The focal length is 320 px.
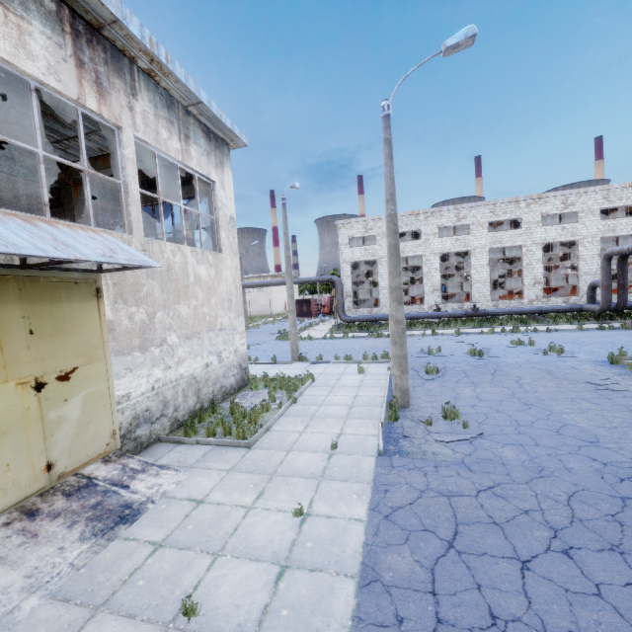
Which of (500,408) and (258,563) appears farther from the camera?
(500,408)

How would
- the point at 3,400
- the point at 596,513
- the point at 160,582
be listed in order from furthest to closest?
the point at 3,400 → the point at 596,513 → the point at 160,582

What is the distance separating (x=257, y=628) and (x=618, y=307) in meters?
29.7

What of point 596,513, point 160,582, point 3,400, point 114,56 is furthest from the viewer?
point 114,56

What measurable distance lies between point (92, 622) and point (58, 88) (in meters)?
8.91

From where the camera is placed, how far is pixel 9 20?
556cm

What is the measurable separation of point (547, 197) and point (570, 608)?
113 ft

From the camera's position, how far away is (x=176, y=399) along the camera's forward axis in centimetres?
910

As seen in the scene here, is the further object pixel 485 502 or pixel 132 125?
pixel 132 125

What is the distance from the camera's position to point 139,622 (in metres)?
3.60

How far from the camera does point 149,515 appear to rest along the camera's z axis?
17.8ft

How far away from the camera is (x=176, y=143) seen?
31.8 feet

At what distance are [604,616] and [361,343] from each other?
744 inches

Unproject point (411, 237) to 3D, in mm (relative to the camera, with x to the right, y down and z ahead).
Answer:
(14126, -11638, 46844)

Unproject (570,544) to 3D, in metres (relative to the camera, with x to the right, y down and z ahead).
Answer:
(3.41, 3.07, 4.24)

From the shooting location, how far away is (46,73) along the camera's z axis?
20.1 ft

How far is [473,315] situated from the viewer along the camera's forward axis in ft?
89.8

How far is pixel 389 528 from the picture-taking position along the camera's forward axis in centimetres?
475

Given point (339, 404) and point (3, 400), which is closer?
point (3, 400)

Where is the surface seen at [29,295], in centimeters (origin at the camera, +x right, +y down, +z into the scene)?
(-511, -36, 562)

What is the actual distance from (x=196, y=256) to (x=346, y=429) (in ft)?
23.3

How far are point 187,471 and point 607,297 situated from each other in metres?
28.6

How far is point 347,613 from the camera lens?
354 cm
